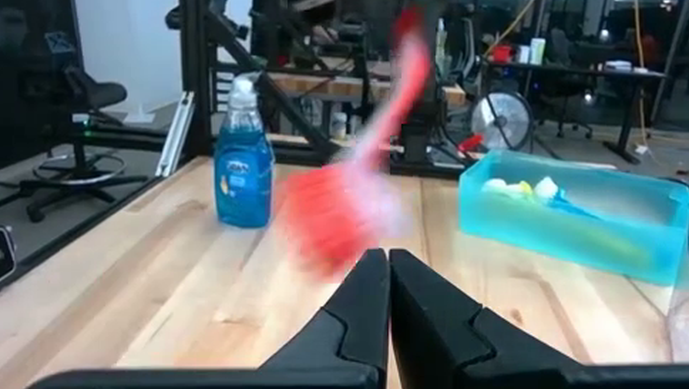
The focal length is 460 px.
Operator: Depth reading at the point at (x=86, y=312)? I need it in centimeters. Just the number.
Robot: 37.6
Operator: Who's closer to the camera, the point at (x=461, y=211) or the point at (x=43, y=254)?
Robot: point at (x=43, y=254)
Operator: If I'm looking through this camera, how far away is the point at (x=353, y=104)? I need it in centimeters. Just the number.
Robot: 186.6
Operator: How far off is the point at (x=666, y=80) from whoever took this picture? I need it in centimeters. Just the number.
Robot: 419.4
